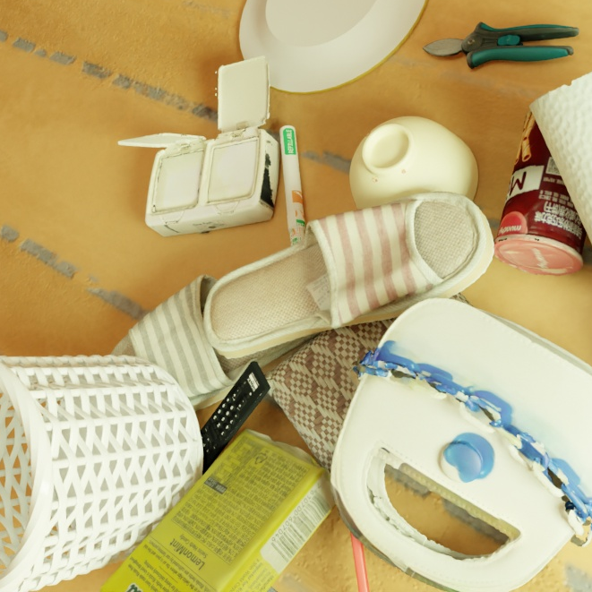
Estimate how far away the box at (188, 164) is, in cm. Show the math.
Endpoints: (222, 65), (252, 223)
Real span ≈ 16.4 cm
Span in the image = √((252 - 222)² + (223 - 65)²) = 161 px
Focal length ≈ 820 px
Depth = focal length × real span / span in the image = 820 × 16.4 / 161 = 83.5 cm
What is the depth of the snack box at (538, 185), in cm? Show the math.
Endpoints: (533, 117), (497, 259)
Real span ≈ 11.7 cm
Span in the image = √((533 - 497)² + (259 - 117)²) = 146 px
Depth = focal length × real span / span in the image = 820 × 11.7 / 146 = 65.7 cm
